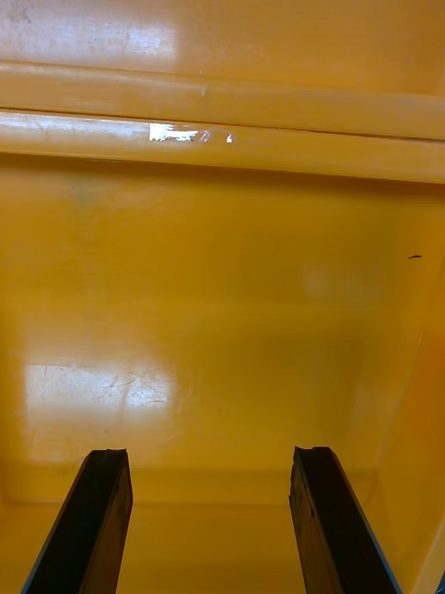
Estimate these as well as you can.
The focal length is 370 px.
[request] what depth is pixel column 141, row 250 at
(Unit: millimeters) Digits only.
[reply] 217
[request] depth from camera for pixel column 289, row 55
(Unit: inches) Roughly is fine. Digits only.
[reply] 7
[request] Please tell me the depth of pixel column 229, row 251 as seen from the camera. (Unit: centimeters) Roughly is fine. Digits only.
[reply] 22
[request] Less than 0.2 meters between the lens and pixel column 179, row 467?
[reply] No.
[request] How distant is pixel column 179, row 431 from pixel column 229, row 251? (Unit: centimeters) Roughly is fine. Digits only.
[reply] 14
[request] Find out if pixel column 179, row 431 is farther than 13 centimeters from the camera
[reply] Yes.
